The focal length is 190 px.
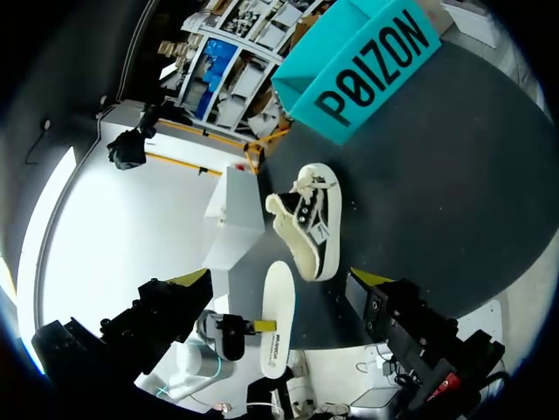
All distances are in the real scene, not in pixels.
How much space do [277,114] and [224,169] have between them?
1072 millimetres

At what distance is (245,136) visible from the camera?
8.229ft

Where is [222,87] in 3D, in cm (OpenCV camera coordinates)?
(-70.7, -148.0, 187.0)

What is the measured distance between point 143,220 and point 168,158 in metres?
0.692

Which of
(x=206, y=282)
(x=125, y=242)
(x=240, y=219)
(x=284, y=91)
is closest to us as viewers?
(x=206, y=282)

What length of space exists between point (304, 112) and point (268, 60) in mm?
1973

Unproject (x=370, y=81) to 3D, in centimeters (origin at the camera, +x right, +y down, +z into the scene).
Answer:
(17.8, -24.3, 26.4)

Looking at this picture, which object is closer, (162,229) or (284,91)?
(284,91)

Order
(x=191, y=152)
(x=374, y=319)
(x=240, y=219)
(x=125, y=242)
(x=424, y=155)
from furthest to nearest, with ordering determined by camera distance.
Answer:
(x=191, y=152) → (x=125, y=242) → (x=240, y=219) → (x=424, y=155) → (x=374, y=319)

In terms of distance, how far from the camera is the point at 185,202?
1.895 metres

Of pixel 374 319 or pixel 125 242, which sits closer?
pixel 374 319

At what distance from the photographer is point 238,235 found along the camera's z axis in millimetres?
614

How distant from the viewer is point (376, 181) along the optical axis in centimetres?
30.9

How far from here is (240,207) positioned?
0.628m

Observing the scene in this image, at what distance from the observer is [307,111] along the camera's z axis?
1.054 feet

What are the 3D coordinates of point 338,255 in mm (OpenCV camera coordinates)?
(116, 96, 341)

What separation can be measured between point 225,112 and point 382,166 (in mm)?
2247

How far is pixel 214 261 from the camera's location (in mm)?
733

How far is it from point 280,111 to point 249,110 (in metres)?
0.525

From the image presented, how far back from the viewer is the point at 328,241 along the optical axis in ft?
1.111

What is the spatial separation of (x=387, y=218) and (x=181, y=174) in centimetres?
229.3

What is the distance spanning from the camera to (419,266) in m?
0.206
